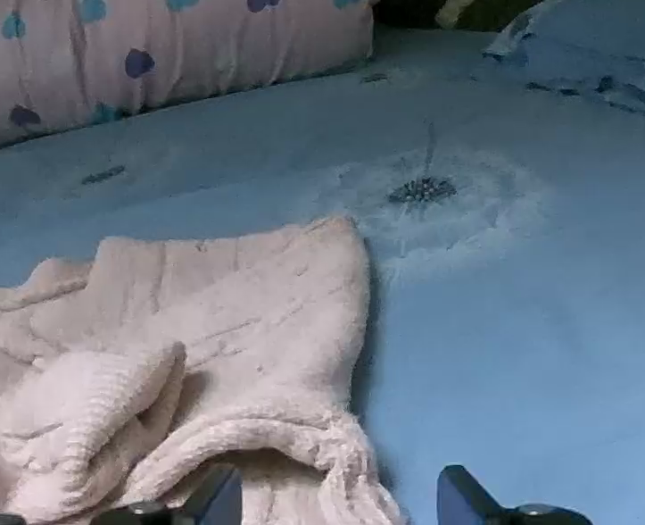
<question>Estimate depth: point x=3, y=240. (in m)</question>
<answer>About 0.542 meters</answer>
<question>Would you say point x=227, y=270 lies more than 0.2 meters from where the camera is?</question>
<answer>Yes</answer>
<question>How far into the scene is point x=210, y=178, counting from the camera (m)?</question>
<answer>About 0.583 meters</answer>
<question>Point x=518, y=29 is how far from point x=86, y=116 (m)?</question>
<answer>About 0.585 meters</answer>
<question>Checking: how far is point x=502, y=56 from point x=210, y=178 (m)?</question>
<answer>About 0.403 meters</answer>
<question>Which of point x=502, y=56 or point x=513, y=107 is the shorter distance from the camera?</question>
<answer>Point x=513, y=107</answer>
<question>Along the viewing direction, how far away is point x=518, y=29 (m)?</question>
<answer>About 0.762 meters</answer>
